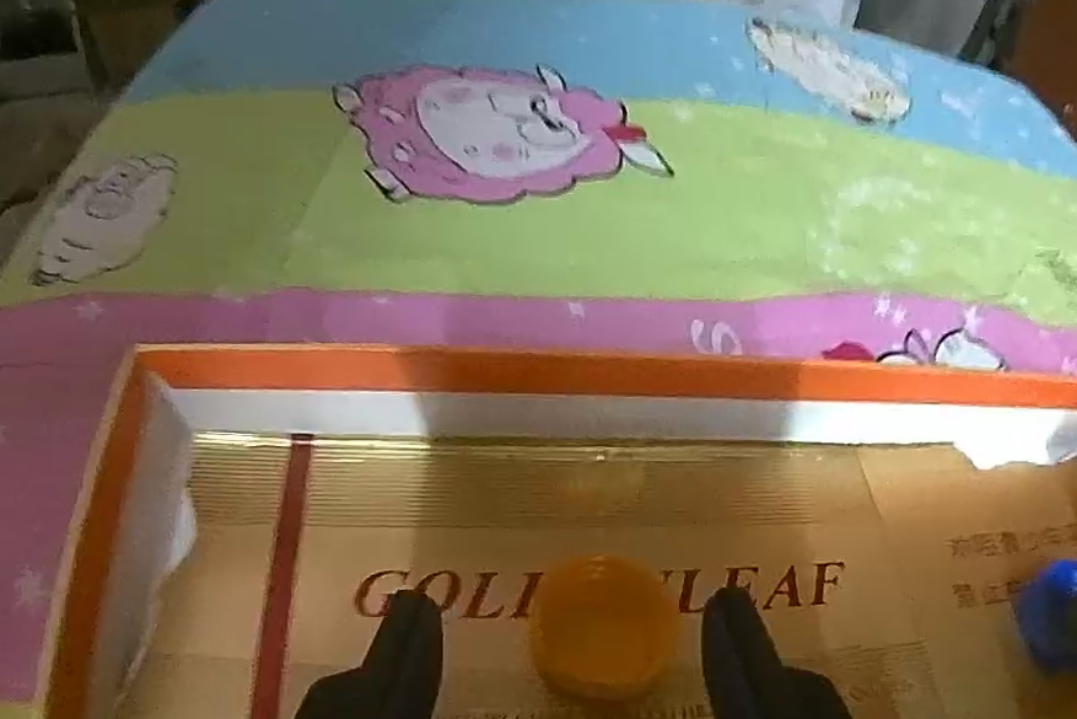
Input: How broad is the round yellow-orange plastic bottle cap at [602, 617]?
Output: 3.0cm
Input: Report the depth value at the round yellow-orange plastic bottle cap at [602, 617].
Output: 15.0cm
